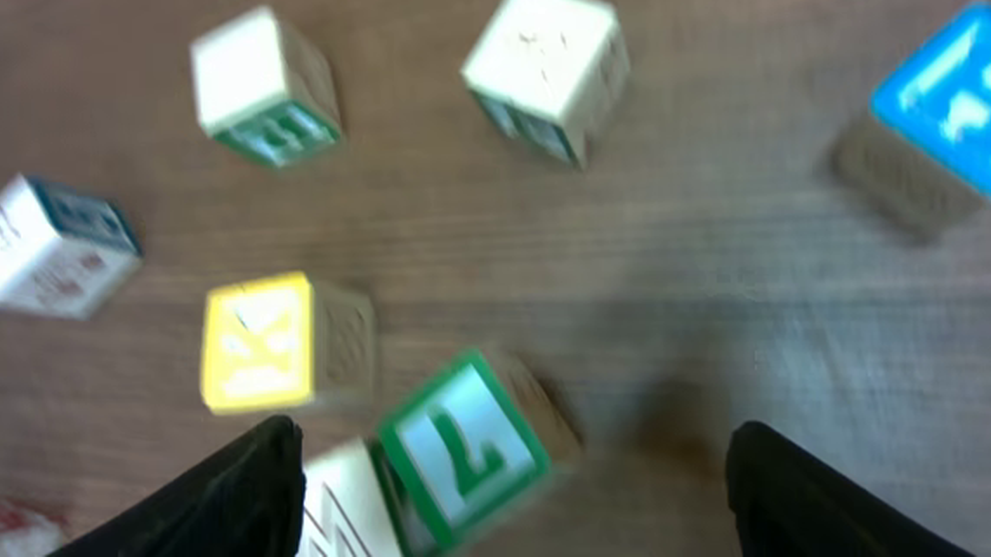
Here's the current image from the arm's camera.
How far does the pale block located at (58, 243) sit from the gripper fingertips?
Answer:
about 16.6 centimeters
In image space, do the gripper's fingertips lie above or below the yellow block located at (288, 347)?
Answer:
below
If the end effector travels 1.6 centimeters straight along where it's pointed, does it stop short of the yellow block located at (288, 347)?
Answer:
yes
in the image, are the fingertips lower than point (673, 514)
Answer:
no
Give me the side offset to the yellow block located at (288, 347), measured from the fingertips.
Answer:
left: 5.7 centimeters
